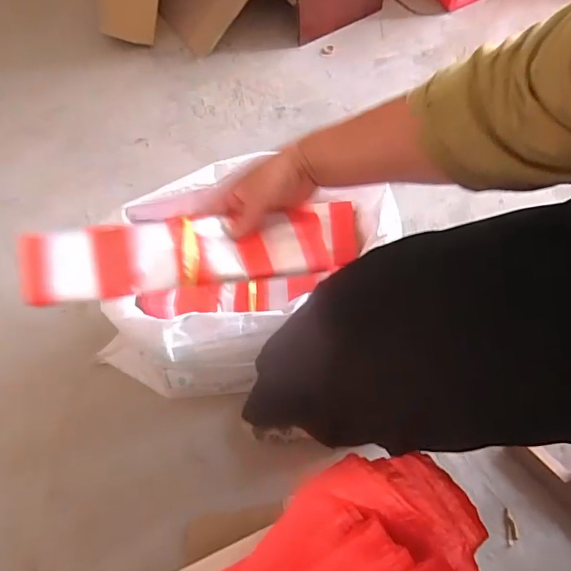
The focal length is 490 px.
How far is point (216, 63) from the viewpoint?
115.3cm

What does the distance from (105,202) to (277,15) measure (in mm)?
584

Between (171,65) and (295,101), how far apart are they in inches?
11.53

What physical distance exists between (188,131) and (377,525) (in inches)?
37.90

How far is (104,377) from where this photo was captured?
847 millimetres

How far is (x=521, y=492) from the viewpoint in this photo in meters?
0.734

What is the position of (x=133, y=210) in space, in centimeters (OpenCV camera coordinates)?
(-21.4, -10.5, 70.6)

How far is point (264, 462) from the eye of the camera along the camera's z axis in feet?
2.517

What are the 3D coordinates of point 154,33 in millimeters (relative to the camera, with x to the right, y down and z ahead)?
(-318, -613, 1220)

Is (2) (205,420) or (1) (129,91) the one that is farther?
(1) (129,91)

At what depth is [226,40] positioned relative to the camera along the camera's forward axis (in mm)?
1181

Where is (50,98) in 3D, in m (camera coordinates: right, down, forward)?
(-0.533, -0.424, 1.146)

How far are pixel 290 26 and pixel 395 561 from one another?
116.0 cm

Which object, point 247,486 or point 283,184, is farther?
point 247,486

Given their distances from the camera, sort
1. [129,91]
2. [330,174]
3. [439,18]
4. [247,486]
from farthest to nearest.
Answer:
[439,18], [129,91], [247,486], [330,174]

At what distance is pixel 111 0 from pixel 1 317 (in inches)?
31.55

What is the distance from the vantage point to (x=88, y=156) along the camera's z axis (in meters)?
1.061

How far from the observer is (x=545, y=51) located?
1.052ft

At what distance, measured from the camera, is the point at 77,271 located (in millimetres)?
473

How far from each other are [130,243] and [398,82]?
2.807 ft

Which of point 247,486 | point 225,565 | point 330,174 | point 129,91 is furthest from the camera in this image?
point 129,91

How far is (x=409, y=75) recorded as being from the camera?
1.129m

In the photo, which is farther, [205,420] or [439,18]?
[439,18]
